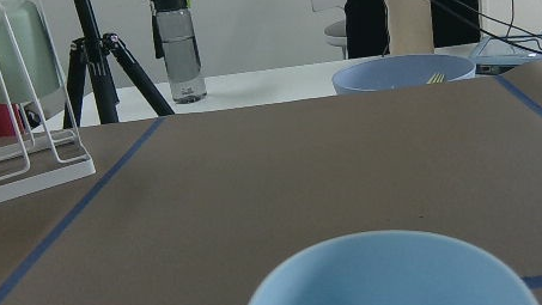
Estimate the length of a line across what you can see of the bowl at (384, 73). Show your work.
Real span ≈ 19.9 cm
Edge pixels: (332, 79), (473, 62)
Span in pixels = √((473 − 332)² + (79 − 62)²) = 142 px
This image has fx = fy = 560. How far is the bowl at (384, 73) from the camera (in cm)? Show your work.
Distance = focal length × real span ÷ span in pixels = 560 × 19.9 ÷ 142 = 78.5 cm
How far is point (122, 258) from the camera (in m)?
0.358
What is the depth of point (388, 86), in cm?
84.1
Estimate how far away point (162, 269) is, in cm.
34.0
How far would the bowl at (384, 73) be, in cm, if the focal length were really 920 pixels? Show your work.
Distance = focal length × real span ÷ span in pixels = 920 × 19.9 ÷ 142 = 128.9 cm
